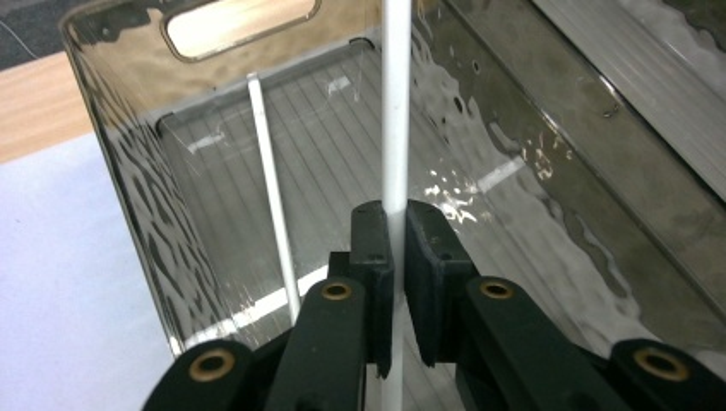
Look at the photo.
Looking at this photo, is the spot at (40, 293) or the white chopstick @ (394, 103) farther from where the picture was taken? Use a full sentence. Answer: Between the spot at (40, 293) and the white chopstick @ (394, 103), the more distant from the lens is the spot at (40, 293).
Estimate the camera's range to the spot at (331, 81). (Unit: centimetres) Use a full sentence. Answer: The estimated depth of the spot at (331, 81) from the camera is 23.8 cm.
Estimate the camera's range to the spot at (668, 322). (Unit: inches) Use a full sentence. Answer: Looking through the camera, the spot at (668, 322) is about 5.3 in away.
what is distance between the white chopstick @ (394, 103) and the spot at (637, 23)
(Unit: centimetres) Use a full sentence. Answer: The estimated distance from the spot at (637, 23) to the white chopstick @ (394, 103) is 28.5 cm.
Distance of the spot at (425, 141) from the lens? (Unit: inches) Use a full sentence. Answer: From the lens, the spot at (425, 141) is about 8.8 in away.
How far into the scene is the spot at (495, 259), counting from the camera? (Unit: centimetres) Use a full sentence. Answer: The distance between the lens and the spot at (495, 259) is 19.7 cm.
